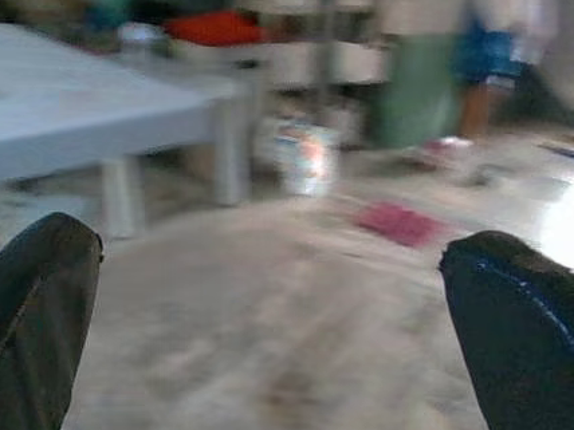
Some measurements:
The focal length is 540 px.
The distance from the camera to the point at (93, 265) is 9.9 centimeters.
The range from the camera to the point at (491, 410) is 9.0 centimeters.
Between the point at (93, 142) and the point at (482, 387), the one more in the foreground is the point at (482, 387).
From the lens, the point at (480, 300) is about 9.3 centimeters away.
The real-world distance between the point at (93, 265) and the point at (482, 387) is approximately 7.1 centimeters.
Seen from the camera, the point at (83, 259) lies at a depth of 9.0 centimeters.
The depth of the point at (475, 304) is 9.5 centimeters.
